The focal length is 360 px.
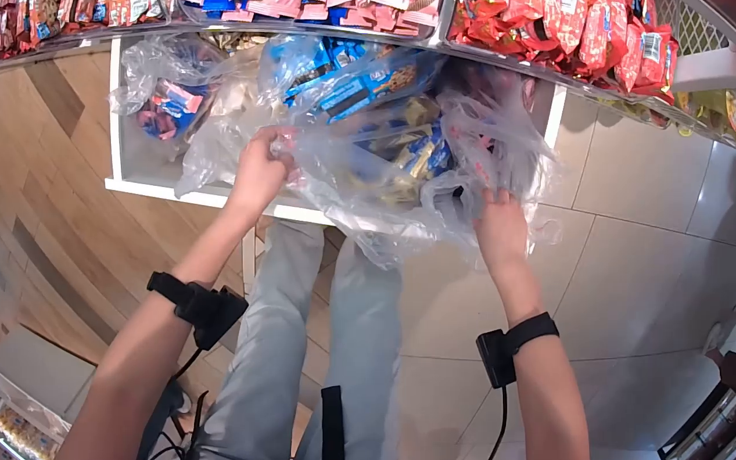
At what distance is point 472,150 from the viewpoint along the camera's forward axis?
522 mm

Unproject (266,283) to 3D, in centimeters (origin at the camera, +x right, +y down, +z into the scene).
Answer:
(-18.5, 9.9, 63.3)

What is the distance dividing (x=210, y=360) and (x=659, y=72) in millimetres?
1639

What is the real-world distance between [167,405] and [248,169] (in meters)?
1.408

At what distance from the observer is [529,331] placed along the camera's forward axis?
1.149ft

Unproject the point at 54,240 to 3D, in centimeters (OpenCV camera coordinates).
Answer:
(-131.6, 6.4, 107.5)

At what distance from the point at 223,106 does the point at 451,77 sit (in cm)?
41.0

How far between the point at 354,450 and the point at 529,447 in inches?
9.76

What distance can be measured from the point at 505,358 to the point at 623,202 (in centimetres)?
94.4

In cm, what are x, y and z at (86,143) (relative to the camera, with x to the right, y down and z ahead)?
(-92.4, -27.5, 88.2)

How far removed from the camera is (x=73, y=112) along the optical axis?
846 millimetres

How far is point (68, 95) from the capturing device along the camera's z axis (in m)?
0.823

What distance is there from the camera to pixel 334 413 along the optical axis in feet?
1.535

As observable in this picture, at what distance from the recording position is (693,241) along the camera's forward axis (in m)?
1.044

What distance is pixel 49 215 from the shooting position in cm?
101.6

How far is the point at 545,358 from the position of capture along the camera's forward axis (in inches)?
12.40

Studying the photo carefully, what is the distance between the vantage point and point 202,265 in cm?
30.5
